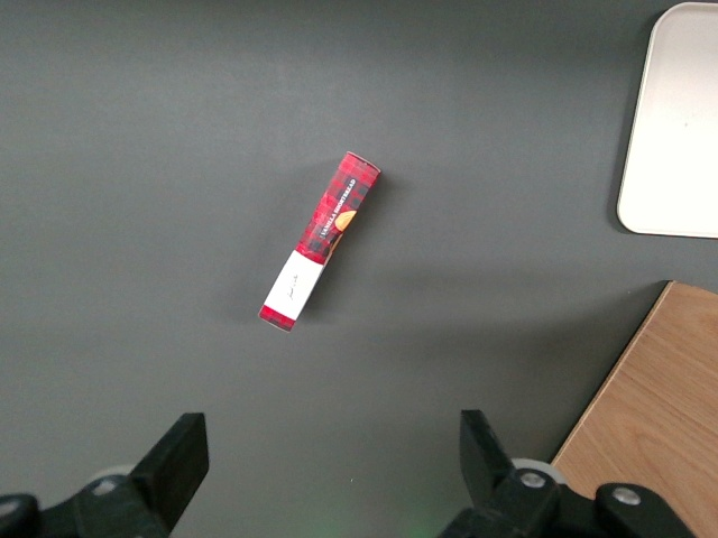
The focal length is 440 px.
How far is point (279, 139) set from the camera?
0.52 meters

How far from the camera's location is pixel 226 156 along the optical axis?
1.709 ft

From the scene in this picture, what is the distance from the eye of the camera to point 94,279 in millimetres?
559

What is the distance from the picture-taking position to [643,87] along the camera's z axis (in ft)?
1.64

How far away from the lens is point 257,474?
0.64 metres

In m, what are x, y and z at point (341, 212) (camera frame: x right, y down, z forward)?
(-0.022, -0.066, 0.462)

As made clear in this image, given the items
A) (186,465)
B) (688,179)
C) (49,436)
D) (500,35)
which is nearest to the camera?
(186,465)

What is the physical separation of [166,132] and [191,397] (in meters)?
0.35

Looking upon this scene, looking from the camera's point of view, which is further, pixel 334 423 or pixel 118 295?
pixel 334 423

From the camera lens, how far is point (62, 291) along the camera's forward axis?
22.12 inches

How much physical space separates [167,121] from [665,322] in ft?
2.14

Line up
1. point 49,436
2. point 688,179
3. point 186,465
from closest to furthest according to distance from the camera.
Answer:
point 186,465
point 688,179
point 49,436

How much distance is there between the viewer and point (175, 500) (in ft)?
0.39

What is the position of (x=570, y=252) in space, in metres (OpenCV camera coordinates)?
(0.266, -0.028, 0.554)

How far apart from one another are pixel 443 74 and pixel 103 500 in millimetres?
514

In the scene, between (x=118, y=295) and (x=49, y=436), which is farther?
(x=49, y=436)

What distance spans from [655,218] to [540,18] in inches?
11.03

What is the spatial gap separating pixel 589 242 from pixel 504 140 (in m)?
0.17

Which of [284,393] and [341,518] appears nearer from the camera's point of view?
[284,393]

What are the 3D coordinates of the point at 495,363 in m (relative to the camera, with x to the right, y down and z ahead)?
(0.182, 0.122, 0.595)

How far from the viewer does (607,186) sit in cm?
53.4

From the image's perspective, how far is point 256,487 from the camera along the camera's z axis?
64.4 cm

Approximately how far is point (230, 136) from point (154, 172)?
105 mm
